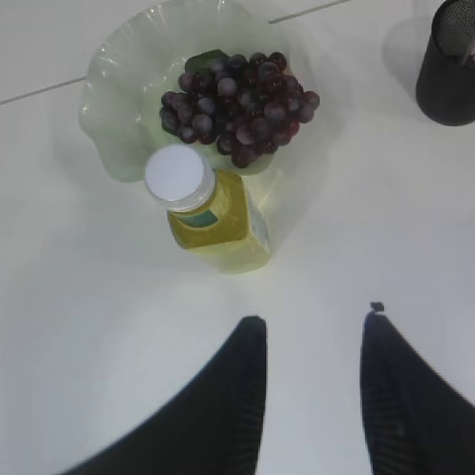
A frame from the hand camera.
Give the straight-line distance between the bottle and the tool tip. Answer in inches. Round it. 10 inches.
How far is the grape located at x=276, y=58 from the end effector fingertips, in inches? Round it. 15 inches.
